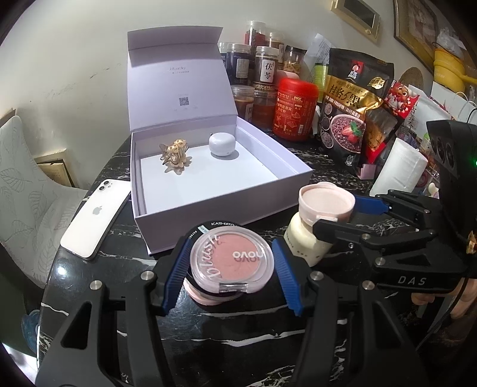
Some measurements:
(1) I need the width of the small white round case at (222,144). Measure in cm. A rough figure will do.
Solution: 5 centimetres.
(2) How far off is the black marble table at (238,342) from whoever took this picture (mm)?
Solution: 119 millimetres.
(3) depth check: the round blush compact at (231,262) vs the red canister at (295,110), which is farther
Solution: The red canister.
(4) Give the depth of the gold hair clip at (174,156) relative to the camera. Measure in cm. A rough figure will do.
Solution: 29 centimetres.
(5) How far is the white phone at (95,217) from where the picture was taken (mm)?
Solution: 199 millimetres.
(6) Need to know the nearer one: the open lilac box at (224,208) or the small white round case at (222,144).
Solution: The open lilac box.
